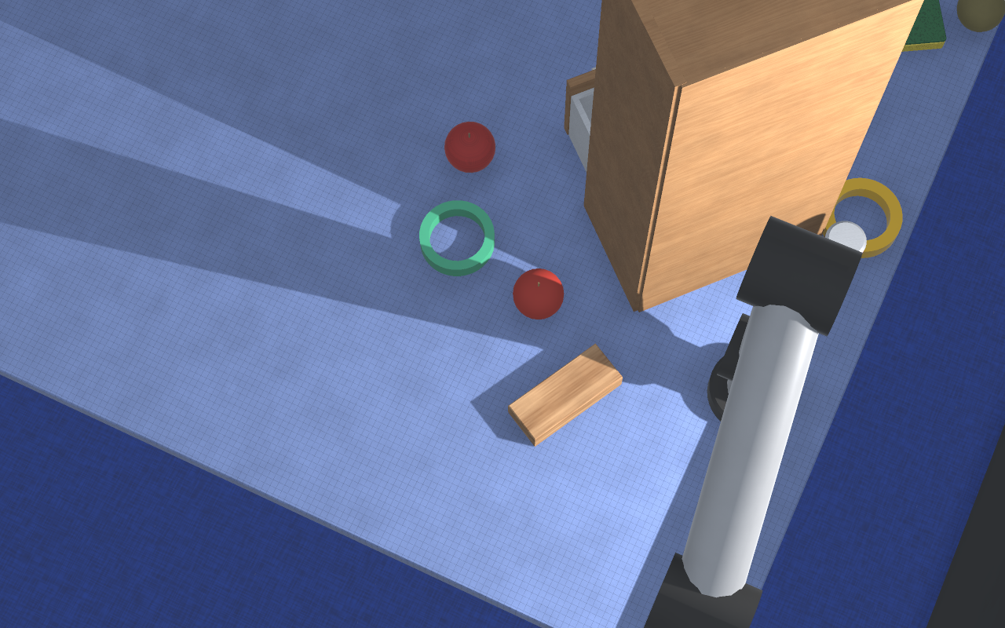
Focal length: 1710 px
Prompt: Order the spot at pixel <837, 491> and the spot at pixel <568, 567> by distance to the camera: which is closest? Reply in plain English.
Response: For the spot at pixel <837, 491> versus the spot at pixel <568, 567>, closer to the camera is the spot at pixel <568, 567>.

Prompt: Along the camera's depth axis, how much farther is the spot at pixel <906, 263> than the spot at pixel <354, 396>? Reply in plain English.
Response: Measured from the camera, the spot at pixel <906, 263> sits behind the spot at pixel <354, 396> by 3 ft.

Prompt: Range to the block at <564, 395>? Reply in plain English.
Response: The block at <564, 395> has a depth from the camera of 7 ft.

